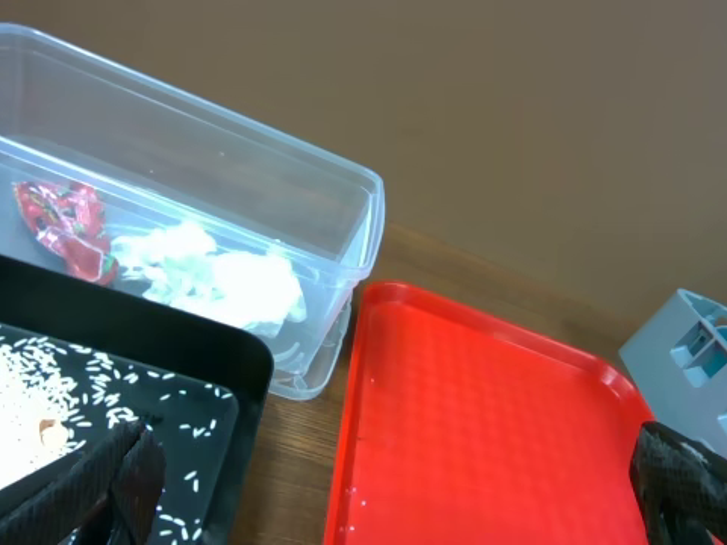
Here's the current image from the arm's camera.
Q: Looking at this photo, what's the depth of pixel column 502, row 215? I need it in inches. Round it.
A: 24 inches.
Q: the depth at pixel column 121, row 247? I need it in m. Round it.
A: 0.30 meters.
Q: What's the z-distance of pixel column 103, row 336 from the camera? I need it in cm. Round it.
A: 30 centimeters.
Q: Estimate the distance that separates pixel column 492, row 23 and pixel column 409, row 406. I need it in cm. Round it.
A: 41 centimeters.
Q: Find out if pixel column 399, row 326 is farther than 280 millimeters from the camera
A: Yes.
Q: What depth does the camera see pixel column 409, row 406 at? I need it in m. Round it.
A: 0.36 meters.
